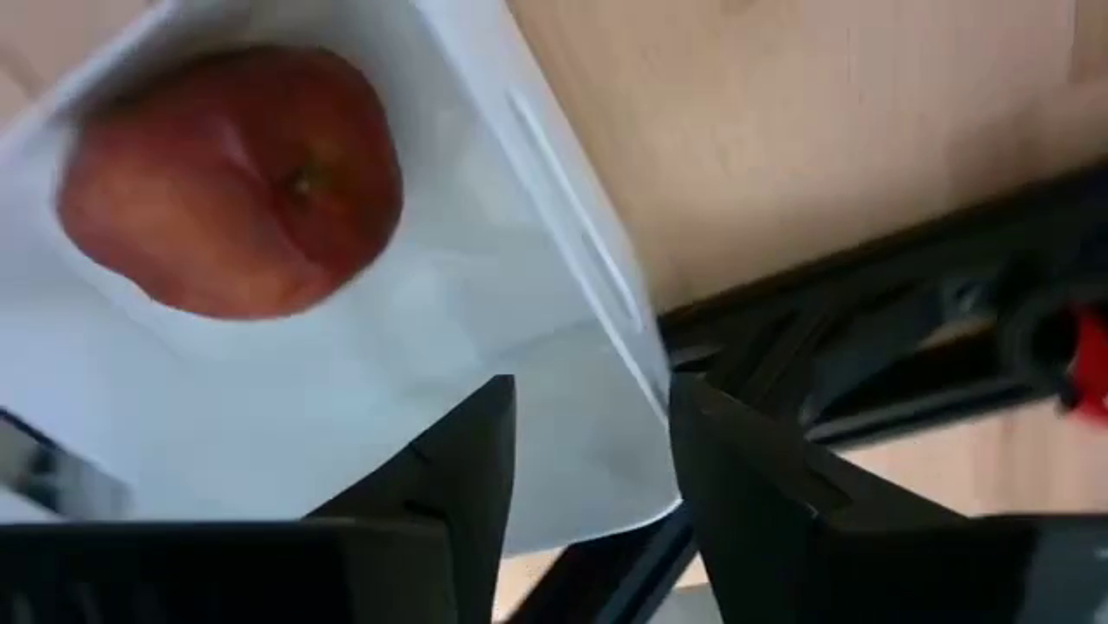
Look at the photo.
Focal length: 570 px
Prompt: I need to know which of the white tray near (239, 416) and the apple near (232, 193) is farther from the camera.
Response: the white tray

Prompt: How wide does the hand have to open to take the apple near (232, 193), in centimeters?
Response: around 8 centimeters

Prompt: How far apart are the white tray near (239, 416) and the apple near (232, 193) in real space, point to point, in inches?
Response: around 6 inches

